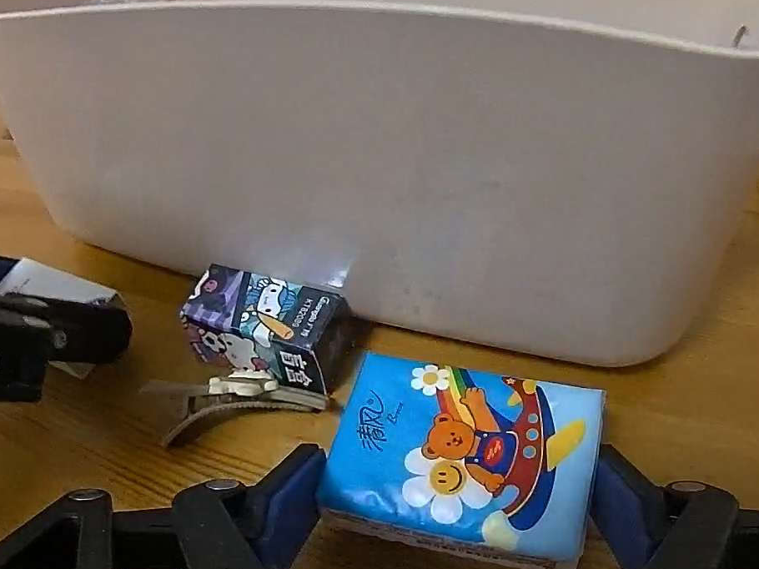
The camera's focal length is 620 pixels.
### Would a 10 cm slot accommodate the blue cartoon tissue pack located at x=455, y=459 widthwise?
Yes

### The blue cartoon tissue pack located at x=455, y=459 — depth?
That's 12.9 cm.

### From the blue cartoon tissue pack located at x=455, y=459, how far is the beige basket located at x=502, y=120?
Approximately 7.3 cm.

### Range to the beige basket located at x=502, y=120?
13.1 cm from the camera.

